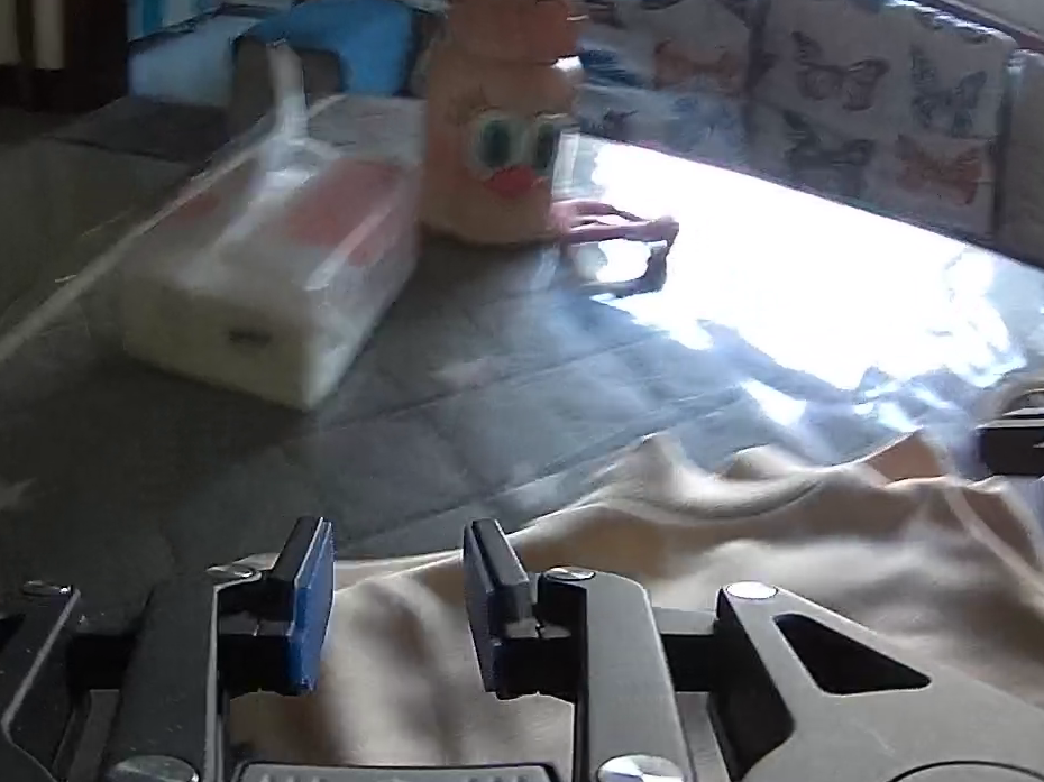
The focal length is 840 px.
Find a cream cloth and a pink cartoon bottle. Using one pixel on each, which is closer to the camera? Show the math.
Cream cloth: pixel (937, 563), depth: about 23.6 cm
Pink cartoon bottle: pixel (501, 66), depth: about 39.4 cm
Comparison: 23.6 < 39.4
Answer: cream cloth
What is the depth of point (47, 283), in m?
0.370
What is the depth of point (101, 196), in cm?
201.2
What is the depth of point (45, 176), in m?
2.089
